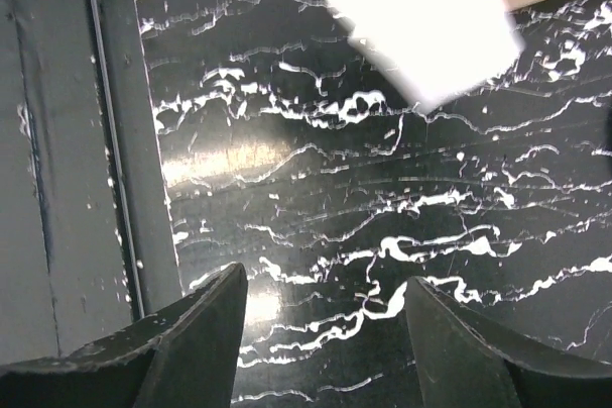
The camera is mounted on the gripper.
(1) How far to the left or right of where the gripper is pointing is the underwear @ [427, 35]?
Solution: 9.5 cm right, more or less.
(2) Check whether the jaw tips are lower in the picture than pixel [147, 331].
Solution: No.
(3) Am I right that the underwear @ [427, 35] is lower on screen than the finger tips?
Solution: No.
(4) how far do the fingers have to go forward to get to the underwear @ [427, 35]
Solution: Around 28.5 cm to go.
